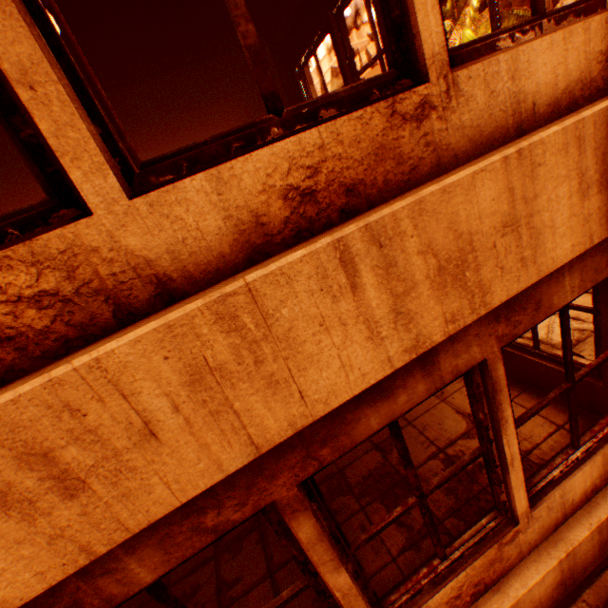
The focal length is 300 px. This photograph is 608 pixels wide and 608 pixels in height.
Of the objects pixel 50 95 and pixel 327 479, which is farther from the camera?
pixel 327 479

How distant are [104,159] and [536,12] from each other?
6.70 ft

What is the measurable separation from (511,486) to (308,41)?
5.91 meters

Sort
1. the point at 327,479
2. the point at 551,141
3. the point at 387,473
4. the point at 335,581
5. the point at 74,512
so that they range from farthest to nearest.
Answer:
the point at 327,479, the point at 387,473, the point at 335,581, the point at 551,141, the point at 74,512

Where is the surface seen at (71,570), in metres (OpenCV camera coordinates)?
(-0.82, 0.94, 1.07)

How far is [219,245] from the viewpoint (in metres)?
1.12

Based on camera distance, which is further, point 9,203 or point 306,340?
point 9,203

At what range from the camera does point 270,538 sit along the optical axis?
3.38 meters

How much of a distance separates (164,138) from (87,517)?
940 cm

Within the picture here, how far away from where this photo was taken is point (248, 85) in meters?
7.04

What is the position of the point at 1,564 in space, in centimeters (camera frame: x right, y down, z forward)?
(-98, 85, 99)

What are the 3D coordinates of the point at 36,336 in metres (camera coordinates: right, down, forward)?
(-0.87, 0.11, 0.99)

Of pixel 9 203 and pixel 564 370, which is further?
pixel 9 203

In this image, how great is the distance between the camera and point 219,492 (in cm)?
136

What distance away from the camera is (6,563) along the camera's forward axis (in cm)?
99

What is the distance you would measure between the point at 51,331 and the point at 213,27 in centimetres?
530

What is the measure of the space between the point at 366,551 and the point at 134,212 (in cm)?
349

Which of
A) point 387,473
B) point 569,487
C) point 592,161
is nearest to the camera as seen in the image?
point 592,161

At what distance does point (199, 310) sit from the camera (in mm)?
1021

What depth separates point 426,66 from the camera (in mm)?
1241

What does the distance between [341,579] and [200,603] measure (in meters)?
2.29

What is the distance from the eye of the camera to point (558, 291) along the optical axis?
1850 mm

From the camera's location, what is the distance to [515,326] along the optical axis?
5.87 feet
